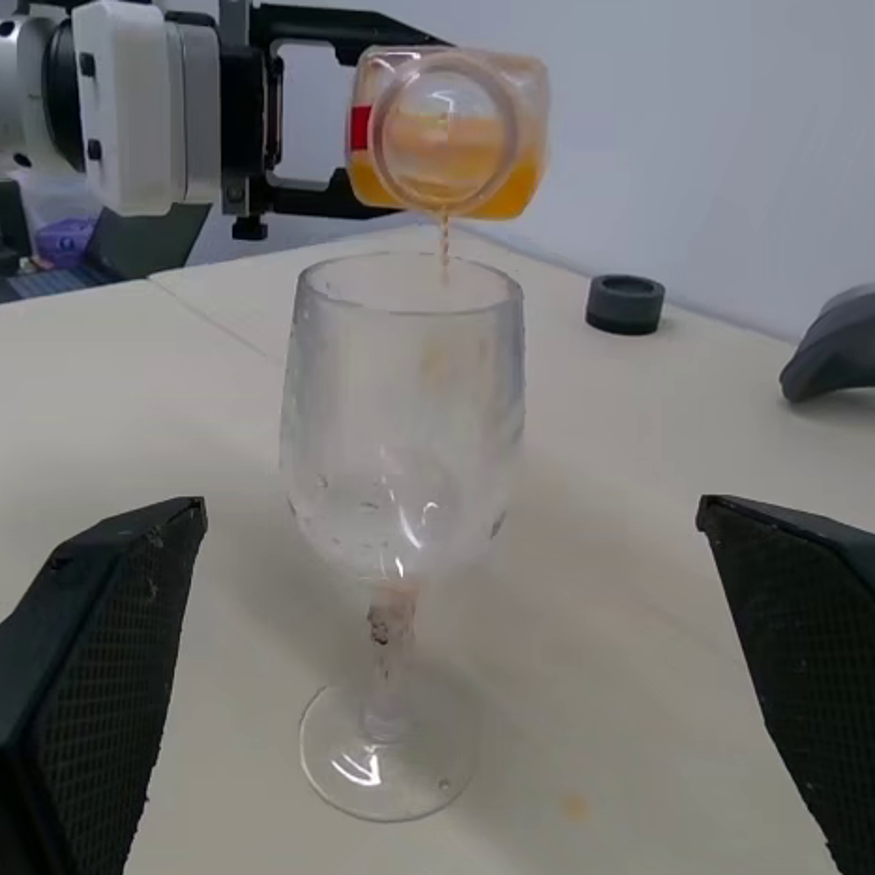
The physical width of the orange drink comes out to 5.7 cm.
